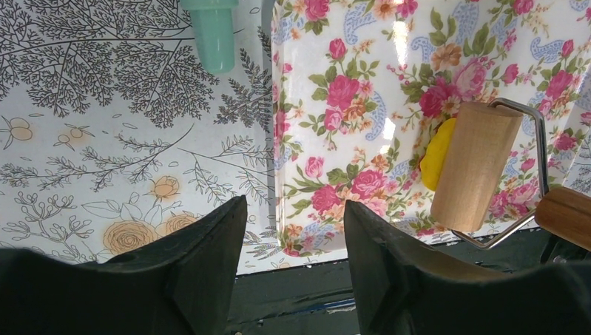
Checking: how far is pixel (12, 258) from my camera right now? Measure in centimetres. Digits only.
3.5
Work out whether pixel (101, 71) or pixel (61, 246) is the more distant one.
pixel (61, 246)
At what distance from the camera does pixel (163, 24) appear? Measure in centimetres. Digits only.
19.1
